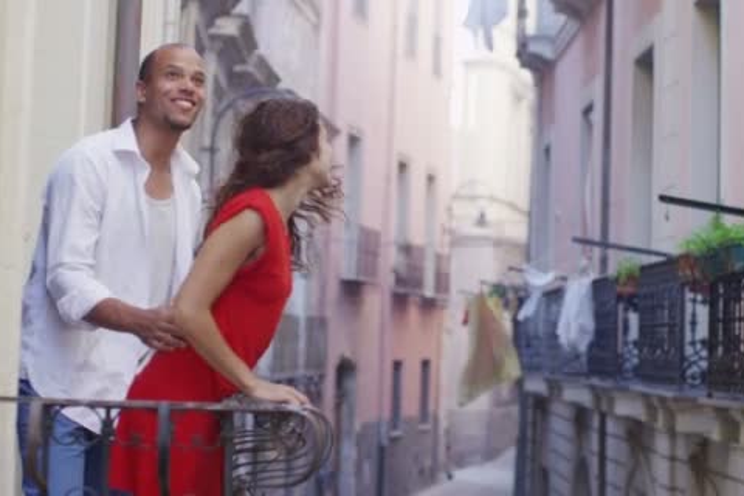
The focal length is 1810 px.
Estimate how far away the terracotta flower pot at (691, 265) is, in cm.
1256.2
